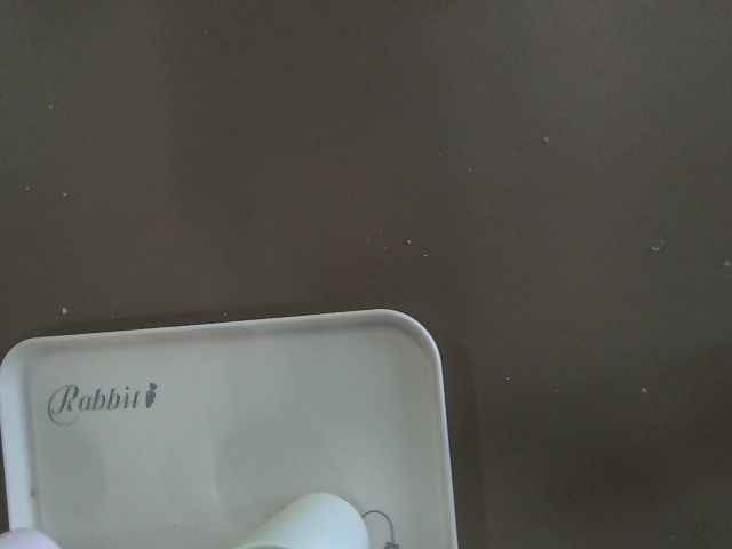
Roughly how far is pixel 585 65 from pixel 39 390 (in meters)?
0.410

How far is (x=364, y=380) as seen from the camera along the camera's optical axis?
320 mm

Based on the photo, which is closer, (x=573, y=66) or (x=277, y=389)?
(x=573, y=66)

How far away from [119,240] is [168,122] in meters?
0.086

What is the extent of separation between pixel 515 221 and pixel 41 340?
1.059ft

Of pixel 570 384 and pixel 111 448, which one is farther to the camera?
pixel 111 448

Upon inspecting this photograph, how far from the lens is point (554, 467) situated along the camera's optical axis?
299mm

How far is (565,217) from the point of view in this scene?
0.297m

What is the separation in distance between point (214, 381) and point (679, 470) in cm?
27.6

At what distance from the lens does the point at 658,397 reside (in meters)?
0.287

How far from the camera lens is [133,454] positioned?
35.5 centimetres

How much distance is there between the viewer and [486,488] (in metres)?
0.307

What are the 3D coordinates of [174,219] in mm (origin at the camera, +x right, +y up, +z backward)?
(-127, 35, -348)

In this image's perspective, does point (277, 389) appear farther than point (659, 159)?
Yes

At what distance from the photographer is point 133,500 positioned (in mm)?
355

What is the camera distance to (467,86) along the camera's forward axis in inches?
12.09

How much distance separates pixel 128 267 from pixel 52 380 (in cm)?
9.9

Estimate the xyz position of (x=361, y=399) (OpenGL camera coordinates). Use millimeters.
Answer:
(-3, -77, -321)

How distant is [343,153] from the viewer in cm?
32.3

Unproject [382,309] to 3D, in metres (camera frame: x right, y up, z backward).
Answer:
(0.009, -0.022, -0.319)

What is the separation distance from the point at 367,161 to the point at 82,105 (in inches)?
8.07
